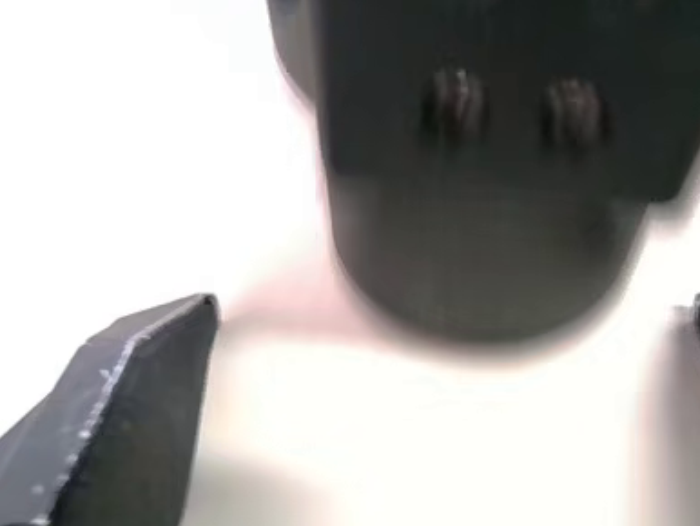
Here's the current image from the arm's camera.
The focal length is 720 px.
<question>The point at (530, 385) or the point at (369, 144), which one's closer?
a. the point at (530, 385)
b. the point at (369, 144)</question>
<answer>b</answer>
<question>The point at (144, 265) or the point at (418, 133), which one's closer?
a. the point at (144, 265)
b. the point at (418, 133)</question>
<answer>b</answer>
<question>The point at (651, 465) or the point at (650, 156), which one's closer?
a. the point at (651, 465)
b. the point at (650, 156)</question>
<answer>b</answer>
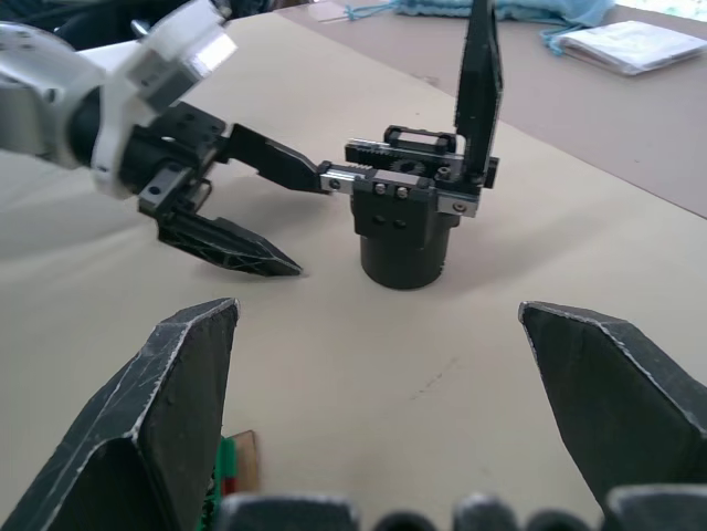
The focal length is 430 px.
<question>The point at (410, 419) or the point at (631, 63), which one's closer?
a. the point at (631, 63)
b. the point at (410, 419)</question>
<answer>b</answer>
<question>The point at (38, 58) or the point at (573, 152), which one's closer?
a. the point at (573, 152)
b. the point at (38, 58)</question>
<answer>b</answer>
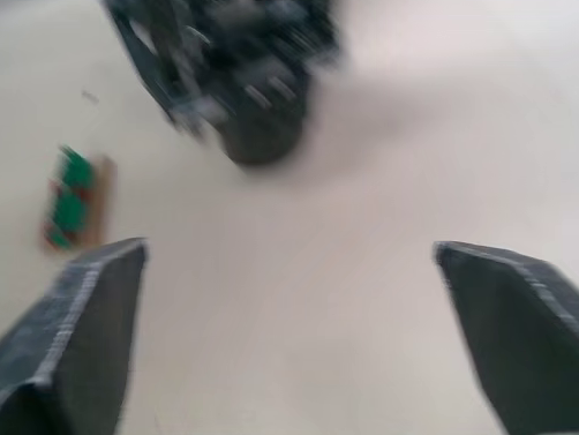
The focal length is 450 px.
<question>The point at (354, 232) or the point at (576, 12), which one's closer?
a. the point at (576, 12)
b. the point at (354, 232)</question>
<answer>b</answer>
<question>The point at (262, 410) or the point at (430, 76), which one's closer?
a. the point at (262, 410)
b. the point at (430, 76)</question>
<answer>a</answer>
